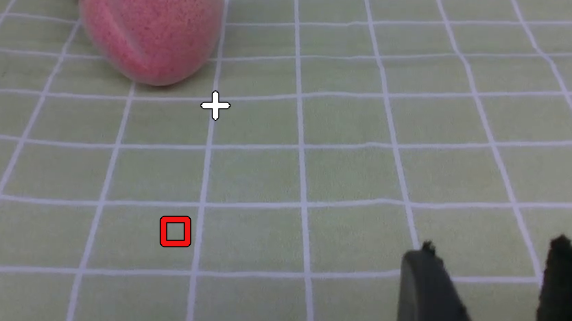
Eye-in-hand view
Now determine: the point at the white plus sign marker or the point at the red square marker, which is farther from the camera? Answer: The point at the white plus sign marker, I'd say.
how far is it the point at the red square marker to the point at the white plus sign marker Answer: approx 88 millimeters
